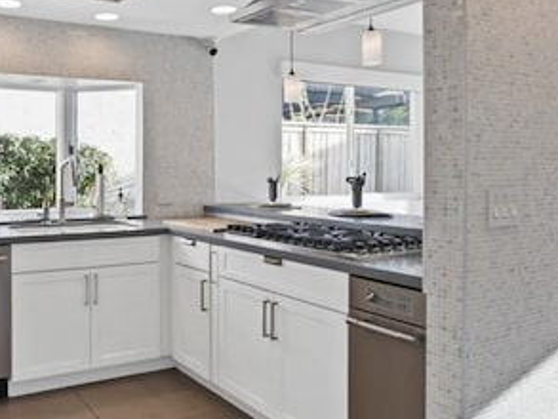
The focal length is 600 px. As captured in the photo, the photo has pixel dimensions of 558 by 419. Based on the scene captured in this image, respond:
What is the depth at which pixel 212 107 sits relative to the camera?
437 centimetres

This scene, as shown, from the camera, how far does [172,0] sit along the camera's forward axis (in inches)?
131

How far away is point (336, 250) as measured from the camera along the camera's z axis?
8.63ft

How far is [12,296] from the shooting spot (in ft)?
10.0

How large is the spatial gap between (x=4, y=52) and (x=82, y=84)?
1.89 feet

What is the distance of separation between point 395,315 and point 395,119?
12.2ft

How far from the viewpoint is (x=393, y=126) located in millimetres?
5671

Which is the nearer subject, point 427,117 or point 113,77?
point 427,117

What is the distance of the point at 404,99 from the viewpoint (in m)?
5.75

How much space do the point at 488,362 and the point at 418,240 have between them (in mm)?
955

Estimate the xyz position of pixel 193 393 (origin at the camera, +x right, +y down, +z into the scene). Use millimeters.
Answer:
(-495, 1027, 3384)

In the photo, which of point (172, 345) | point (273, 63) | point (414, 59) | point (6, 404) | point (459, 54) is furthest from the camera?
point (414, 59)

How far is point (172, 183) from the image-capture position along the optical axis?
4.20 metres

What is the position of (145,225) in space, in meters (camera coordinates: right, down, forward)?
(-0.84, 0.10, 3.66)

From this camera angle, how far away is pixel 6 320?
3042 millimetres

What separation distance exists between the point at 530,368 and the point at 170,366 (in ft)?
7.10

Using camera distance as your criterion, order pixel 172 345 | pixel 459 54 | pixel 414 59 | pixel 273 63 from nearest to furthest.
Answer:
pixel 459 54 < pixel 172 345 < pixel 273 63 < pixel 414 59

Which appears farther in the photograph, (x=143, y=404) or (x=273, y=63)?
(x=273, y=63)

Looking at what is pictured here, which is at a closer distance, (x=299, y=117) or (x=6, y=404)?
(x=6, y=404)

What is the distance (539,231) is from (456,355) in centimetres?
54

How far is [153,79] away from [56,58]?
71cm

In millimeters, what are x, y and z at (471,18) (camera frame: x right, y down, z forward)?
(577, -597, 1961)

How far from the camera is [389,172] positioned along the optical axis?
18.6 feet
